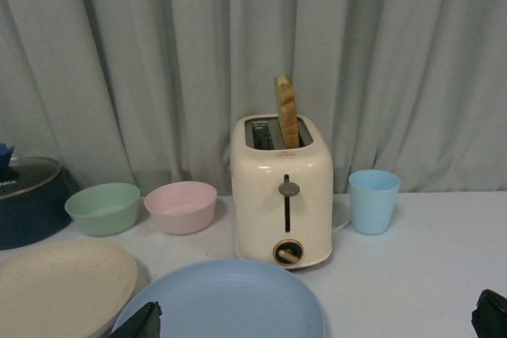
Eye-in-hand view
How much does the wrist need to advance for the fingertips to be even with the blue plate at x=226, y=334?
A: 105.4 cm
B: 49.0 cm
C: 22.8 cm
C: 22.8 cm
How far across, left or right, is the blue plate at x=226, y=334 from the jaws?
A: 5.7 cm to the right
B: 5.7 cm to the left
B: 5.7 cm to the left
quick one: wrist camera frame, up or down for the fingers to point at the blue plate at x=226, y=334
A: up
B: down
B: down
